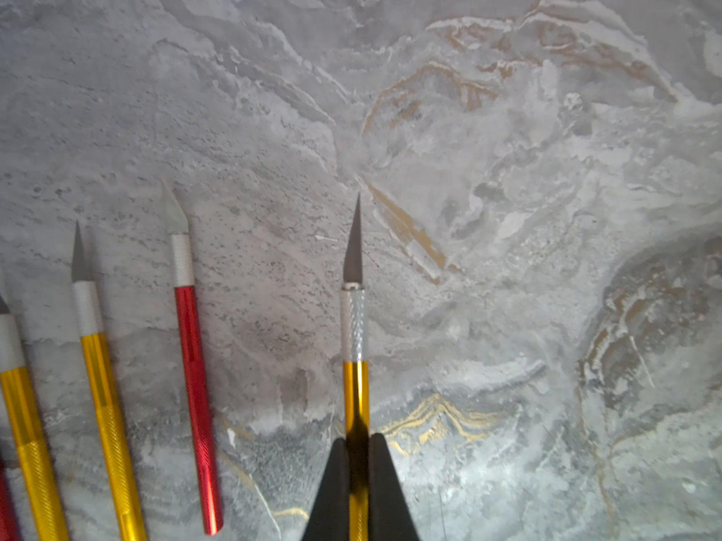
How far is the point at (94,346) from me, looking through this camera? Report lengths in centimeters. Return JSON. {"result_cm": 12}
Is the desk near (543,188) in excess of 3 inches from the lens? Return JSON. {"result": true}
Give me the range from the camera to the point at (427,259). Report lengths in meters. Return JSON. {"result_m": 0.14}
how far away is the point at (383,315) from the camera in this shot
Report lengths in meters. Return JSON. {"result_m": 0.13}
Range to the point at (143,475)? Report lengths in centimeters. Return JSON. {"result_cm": 12}
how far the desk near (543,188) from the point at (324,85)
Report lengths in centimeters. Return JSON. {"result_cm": 11}
